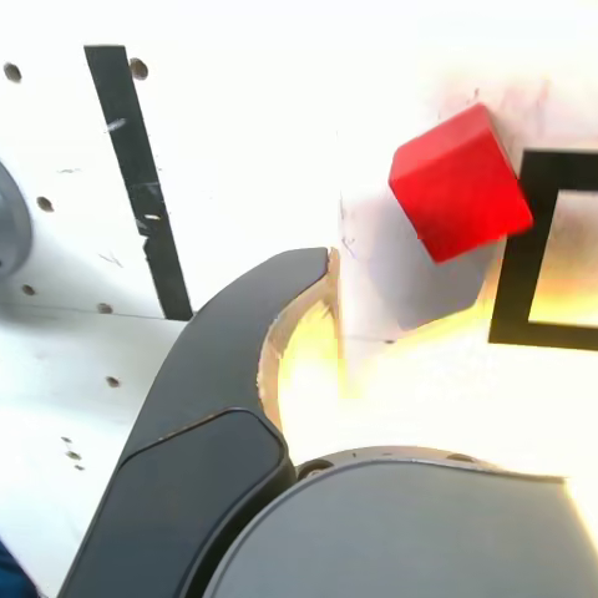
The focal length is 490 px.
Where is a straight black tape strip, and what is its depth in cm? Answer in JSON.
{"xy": [109, 67], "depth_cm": 21.5}
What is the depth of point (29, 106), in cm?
23.2
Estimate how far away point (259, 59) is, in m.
0.201
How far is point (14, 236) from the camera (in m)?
0.267
